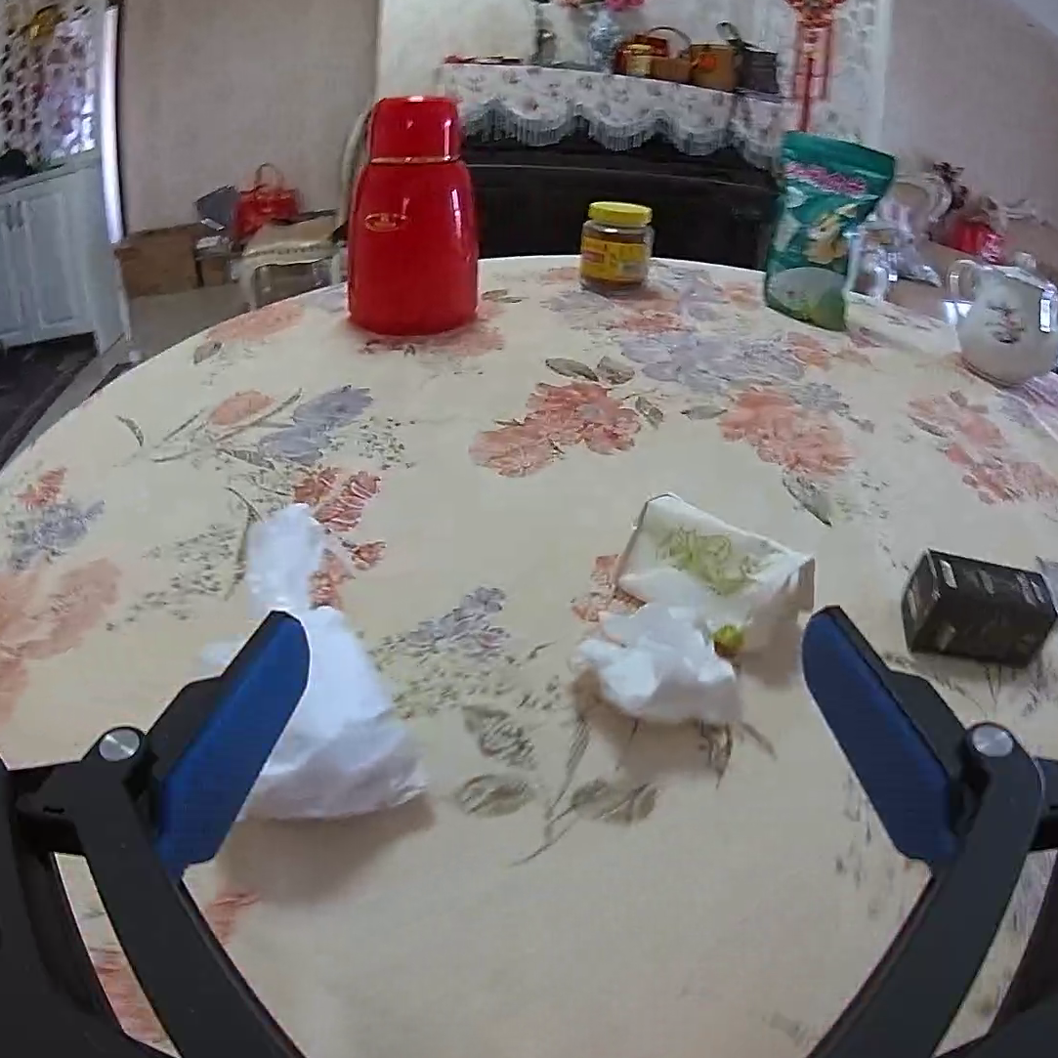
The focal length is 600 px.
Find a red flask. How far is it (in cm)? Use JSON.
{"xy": [414, 222], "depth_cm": 52.8}
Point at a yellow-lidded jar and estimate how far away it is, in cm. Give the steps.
Position in the image: (615, 239)
Opposite edges: (582, 245), (651, 250)
Size in the image = √((651 − 582)² + (250 − 245)²) = 69 px
Physical size ≈ 8.6 cm
Depth = focal length × physical size ÷ size in the image = 600 × 8.6 ÷ 69 = 74.8 cm
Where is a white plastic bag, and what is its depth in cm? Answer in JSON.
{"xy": [344, 755], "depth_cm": 16.0}
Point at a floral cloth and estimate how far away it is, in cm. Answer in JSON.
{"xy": [529, 103], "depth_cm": 206.5}
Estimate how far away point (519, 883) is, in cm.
16.2
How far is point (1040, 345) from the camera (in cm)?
55.8
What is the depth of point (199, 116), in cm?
293.1
